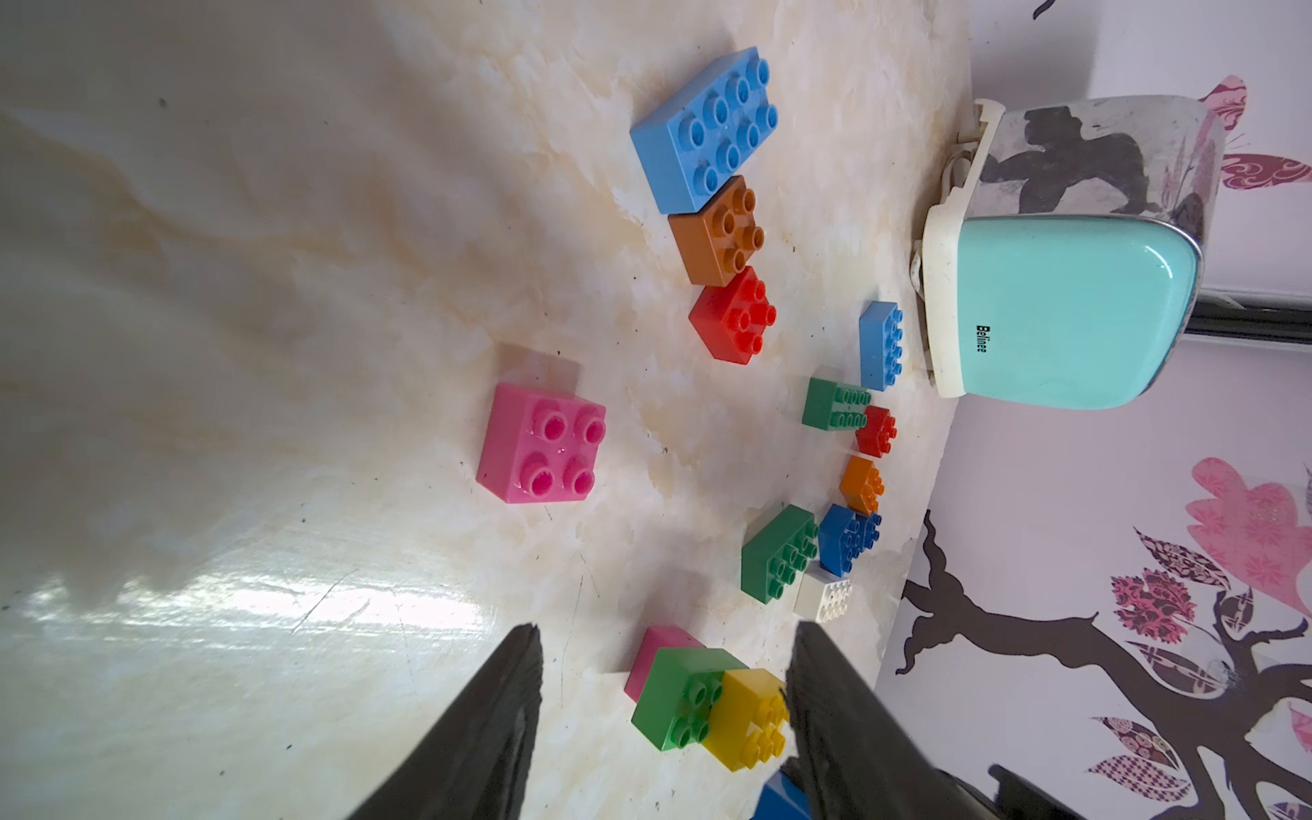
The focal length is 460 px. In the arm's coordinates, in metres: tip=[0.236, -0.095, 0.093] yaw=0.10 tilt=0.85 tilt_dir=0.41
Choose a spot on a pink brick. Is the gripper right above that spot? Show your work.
Pink brick: at (544, 428)
Going straight down, the gripper lands at: (477, 519)
Error right in the image ≈ 0.011 m
Error up in the image ≈ 0.032 m
Image right, in the arm's axes = (cos(yaw), sin(yaw)) = (cos(0.10), sin(0.10)) = (0.995, 0.100)
Image up, in the arm's axes = (-sin(yaw), cos(yaw)) = (-0.100, 0.995)
Move = error right × image right + error up × image up = 0.011 × (0.995, 0.100) + 0.032 × (-0.100, 0.995) = (0.008, 0.033) m
New position = tip + move = (0.236, -0.095) + (0.008, 0.033) = (0.244, -0.062) m
Distance to move = √(0.008² + 0.033²) = 0.034 m
Lined up (within 0.02 m)? 0.034 ≥ 0.02, so no
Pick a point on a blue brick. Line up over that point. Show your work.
Blue brick: at (713, 124)
Going straight down, the gripper lands at: (477, 519)
Error right in the image ≈ 0.085 m
Error up in the image ≈ 0.120 m
Image right, in the arm's axes = (cos(yaw), sin(yaw)) = (cos(0.10), sin(0.10)) = (0.995, 0.100)
Image up, in the arm's axes = (-sin(yaw), cos(yaw)) = (-0.100, 0.995)
Move = error right × image right + error up × image up = 0.085 × (0.995, 0.100) + 0.120 × (-0.100, 0.995) = (0.073, 0.128) m
New position = tip + move = (0.236, -0.095) + (0.073, 0.128) = (0.309, 0.033) m
Distance to move = √(0.073² + 0.128²) = 0.147 m
Already lined up (within 0.02 m)? 0.147 ≥ 0.02, so no
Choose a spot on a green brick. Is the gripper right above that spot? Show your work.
Green brick: at (680, 693)
Going straight down, the gripper lands at: (477, 519)
Error right in the image ≈ 0.065 m
Error up in the image ≈ -0.090 m
Image right, in the arm's axes = (cos(yaw), sin(yaw)) = (cos(0.10), sin(0.10)) = (0.995, 0.100)
Image up, in the arm's axes = (-sin(yaw), cos(yaw)) = (-0.100, 0.995)
Move = error right × image right + error up × image up = 0.065 × (0.995, 0.100) + (-0.090) × (-0.100, 0.995) = (0.074, -0.083) m
New position = tip + move = (0.236, -0.095) + (0.074, -0.083) = (0.310, -0.178) m
Distance to move = √(0.074² + (-0.083)²) = 0.111 m
Lined up (within 0.02 m)? 0.111 ≥ 0.02, so no
